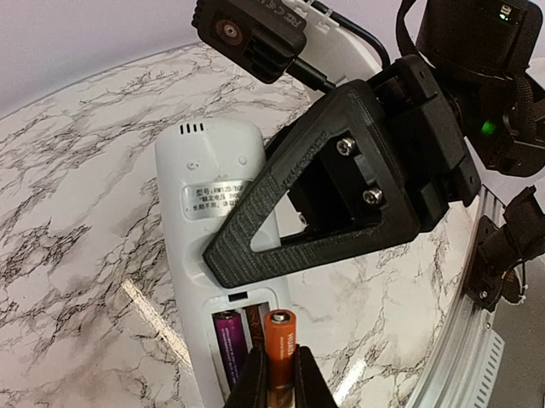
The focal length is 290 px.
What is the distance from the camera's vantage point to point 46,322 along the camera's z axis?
202 mm

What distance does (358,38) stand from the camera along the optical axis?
0.377 feet

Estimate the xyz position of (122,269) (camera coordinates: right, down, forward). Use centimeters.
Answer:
(-15.7, 6.0, 25.8)

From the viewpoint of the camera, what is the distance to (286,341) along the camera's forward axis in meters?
0.082

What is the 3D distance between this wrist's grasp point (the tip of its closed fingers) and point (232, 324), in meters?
0.021

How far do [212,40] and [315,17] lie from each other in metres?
0.051

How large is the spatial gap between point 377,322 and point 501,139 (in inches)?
9.12

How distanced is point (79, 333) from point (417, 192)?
290mm

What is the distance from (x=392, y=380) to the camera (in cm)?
25.3

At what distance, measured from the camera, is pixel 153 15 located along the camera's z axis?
1.554ft

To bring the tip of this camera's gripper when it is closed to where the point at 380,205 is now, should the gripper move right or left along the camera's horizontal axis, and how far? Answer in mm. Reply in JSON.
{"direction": "right", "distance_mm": 37}

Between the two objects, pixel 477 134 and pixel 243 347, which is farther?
pixel 477 134

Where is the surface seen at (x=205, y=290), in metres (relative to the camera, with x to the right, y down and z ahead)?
(-0.025, 0.028, 0.096)

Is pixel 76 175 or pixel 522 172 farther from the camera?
pixel 76 175

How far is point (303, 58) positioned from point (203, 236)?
0.098 m

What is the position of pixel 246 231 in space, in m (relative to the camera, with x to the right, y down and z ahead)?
(-0.010, 0.007, 0.094)

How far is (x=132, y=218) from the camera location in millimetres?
295

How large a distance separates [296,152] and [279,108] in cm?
41.8

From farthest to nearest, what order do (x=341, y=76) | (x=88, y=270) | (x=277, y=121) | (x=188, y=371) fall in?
(x=277, y=121)
(x=88, y=270)
(x=188, y=371)
(x=341, y=76)

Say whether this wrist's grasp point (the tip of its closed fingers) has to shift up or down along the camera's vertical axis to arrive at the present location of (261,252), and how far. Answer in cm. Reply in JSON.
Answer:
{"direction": "up", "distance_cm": 3.9}

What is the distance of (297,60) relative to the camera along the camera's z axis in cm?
12.3

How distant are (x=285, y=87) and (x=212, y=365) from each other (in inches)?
21.06

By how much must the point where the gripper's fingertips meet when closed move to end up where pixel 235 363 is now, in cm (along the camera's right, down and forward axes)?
(-1.7, 0.3, 0.2)

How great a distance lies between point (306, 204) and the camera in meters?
0.136

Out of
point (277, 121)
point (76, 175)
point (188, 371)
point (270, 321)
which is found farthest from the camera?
point (277, 121)

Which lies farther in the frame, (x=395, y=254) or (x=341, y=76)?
(x=395, y=254)

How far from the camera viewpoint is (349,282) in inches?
12.37
